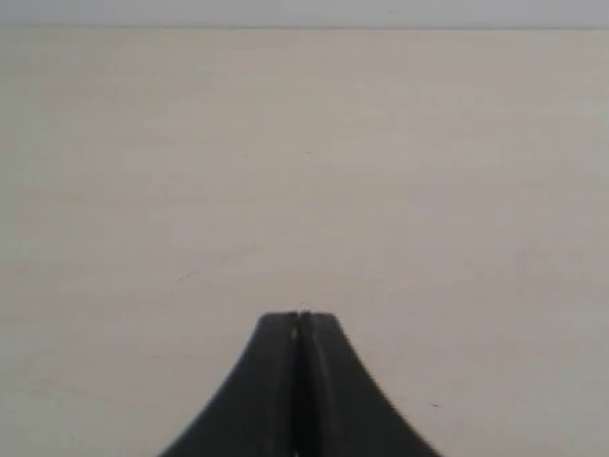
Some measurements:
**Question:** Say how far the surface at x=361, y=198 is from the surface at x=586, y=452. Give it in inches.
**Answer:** 7.9 inches

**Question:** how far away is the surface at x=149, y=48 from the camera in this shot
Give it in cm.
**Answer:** 60.5 centimetres

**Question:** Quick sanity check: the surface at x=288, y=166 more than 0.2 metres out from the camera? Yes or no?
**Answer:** yes

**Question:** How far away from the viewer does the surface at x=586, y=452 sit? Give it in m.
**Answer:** 0.307 metres

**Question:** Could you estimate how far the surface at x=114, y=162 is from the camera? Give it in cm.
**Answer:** 46.5 centimetres

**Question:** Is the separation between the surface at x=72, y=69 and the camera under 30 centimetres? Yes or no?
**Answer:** no

